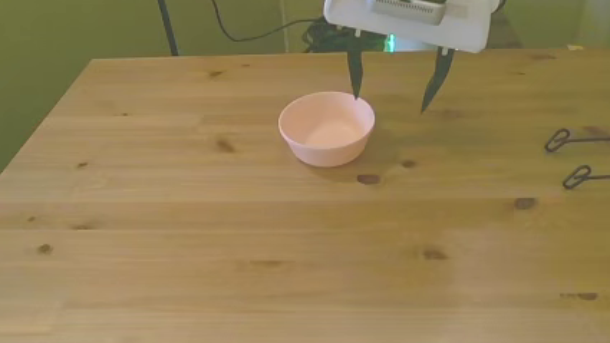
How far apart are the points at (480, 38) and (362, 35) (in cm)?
14.1
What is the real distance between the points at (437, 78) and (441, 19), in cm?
7.7
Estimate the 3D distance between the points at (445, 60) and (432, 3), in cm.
7.4
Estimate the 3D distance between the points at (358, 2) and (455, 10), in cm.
11.4
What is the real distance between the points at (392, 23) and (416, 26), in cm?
2.9
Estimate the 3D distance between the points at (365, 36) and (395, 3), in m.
0.058
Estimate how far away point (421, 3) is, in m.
0.660
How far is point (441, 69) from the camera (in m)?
0.692
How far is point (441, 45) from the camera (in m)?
0.681
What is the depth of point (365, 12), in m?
0.677
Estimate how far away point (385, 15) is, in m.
0.673
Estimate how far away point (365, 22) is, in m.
0.682
